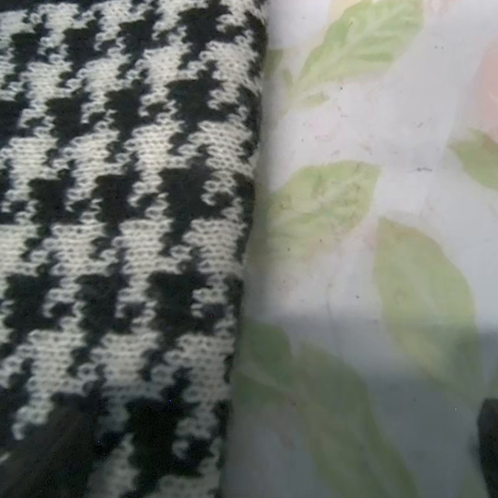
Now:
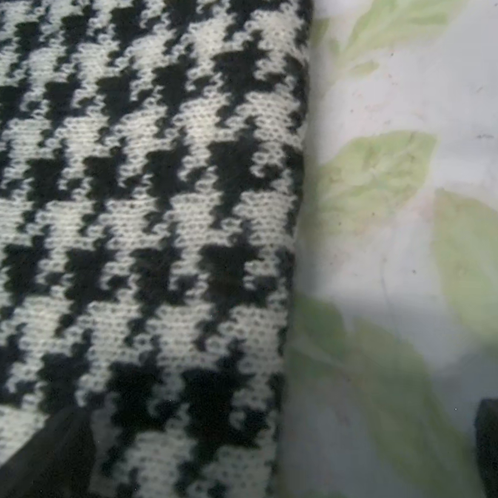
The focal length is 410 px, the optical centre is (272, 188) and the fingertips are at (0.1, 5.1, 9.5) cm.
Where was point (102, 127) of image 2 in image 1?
[51, 149]
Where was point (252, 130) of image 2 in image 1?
[204, 158]
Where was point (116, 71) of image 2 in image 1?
[67, 93]
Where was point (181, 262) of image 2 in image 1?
[129, 290]
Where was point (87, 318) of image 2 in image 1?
[27, 347]
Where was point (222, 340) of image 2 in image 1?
[168, 369]
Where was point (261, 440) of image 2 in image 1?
[204, 468]
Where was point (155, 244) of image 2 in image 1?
[102, 271]
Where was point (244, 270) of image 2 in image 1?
[193, 297]
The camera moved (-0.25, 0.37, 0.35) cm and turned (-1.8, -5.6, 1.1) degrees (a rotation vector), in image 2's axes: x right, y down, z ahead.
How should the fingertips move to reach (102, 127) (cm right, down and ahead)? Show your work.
In image 1: (51, 149)
Lens distortion: small, but non-square pixels can throw off triangulation
Depth ≈ 13.0 cm
Right of the camera = (x - centre x) · depth / focal length = (102 - 272) · 13.0 / 410 = -5.4 cm
Down from the camera = (y - centre y) · depth / focal length = (127 - 188) · 13.0 / 410 = -1.9 cm
Offset = (right, down, depth) - fingertips = (-5.4, -1.9, 13.0) - (0.1, 5.1, 9.5) = (-5.5, -7.0, 3.5) cm
Between the fingers? no
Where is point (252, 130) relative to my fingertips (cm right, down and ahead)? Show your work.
In image 1: (204, 158)
Lens distortion: small, but non-square pixels can throw off triangulation
Depth ≈ 11.5 cm
Right of the camera = (x - centre x) · depth / focal length = (252 - 272) · 11.5 / 410 = -0.6 cm
Down from the camera = (y - centre y) · depth / focal length = (130 - 188) · 11.5 / 410 = -1.6 cm
Offset = (right, down, depth) - fingertips = (-0.6, -1.6, 11.5) - (0.1, 5.1, 9.5) = (-0.7, -6.7, 2.0) cm
Between the fingers? no
